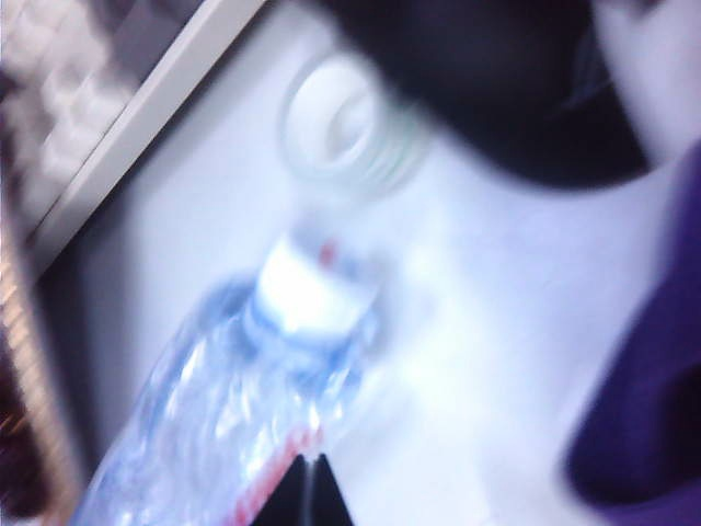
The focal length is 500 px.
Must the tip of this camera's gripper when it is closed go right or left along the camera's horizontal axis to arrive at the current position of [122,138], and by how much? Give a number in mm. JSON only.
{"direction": "left", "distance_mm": 88}

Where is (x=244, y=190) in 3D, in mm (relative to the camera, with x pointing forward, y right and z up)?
(206, -46, 29)

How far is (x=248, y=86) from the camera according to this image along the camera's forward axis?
0.202m

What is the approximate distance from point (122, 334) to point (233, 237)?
0.094 meters

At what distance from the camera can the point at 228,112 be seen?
209mm

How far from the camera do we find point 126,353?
0.251 meters

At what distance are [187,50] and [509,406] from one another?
0.529ft

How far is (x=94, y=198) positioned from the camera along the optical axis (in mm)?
230

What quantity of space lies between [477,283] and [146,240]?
6.69 inches

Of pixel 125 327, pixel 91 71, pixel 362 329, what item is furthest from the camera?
pixel 125 327

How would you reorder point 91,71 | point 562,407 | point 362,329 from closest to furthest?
1. point 562,407
2. point 362,329
3. point 91,71

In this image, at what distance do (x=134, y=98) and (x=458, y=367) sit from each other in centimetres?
16.0

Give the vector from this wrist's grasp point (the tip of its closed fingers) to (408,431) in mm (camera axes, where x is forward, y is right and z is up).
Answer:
(63, 25, -17)

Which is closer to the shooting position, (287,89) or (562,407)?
(562,407)

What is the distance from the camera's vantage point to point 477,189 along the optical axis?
14.8 cm

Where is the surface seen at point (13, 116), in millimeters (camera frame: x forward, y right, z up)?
(222, -153, 64)

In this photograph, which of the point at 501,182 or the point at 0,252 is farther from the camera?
the point at 0,252

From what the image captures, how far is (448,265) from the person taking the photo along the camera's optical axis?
153 millimetres

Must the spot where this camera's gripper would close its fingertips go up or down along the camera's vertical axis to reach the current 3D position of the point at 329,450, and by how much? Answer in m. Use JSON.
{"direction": "down", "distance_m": 0.029}

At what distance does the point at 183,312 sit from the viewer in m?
0.227

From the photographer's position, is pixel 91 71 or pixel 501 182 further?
pixel 91 71

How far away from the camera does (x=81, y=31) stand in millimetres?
206

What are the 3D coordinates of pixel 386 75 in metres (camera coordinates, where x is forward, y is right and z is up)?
(0.152, 0.009, 0.057)

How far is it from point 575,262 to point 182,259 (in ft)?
0.556

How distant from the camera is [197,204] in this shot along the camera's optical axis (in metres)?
0.223

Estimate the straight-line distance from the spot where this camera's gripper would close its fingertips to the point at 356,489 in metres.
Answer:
0.083

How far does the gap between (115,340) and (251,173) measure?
12.3 centimetres
